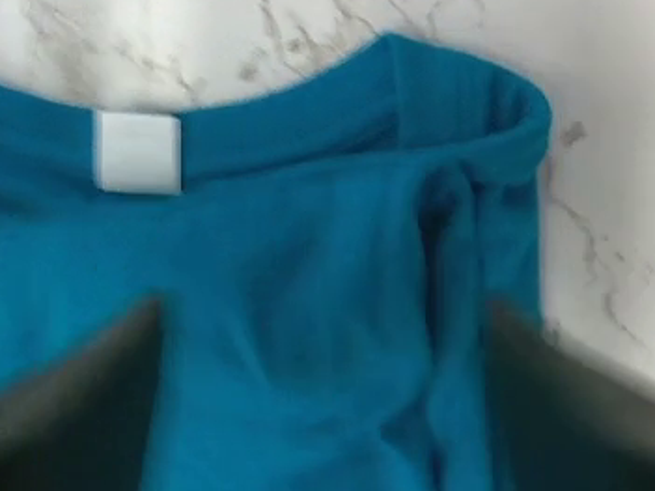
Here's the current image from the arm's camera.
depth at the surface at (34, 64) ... 0.236 m
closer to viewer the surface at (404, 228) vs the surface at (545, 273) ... the surface at (404, 228)
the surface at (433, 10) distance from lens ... 0.194 m
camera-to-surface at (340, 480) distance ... 0.184 m
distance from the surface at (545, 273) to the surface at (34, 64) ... 0.173 m
